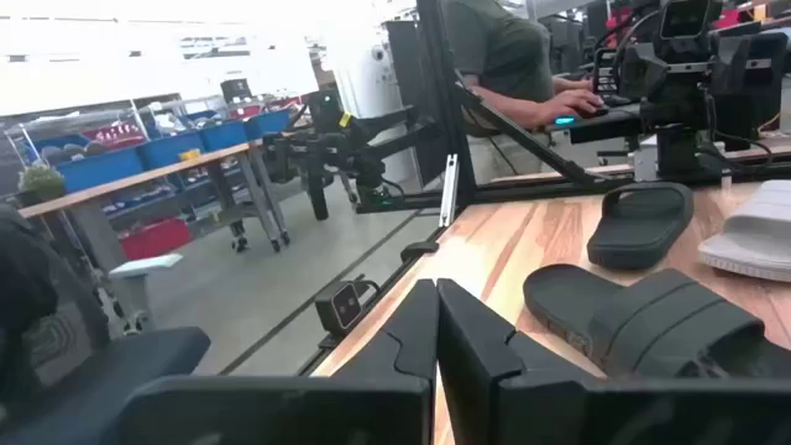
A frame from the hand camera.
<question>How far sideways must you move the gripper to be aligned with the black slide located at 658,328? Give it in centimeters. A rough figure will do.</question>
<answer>right by 17 cm</answer>
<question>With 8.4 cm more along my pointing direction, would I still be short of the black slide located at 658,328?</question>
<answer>yes</answer>
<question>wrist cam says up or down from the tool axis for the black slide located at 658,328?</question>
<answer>down</answer>
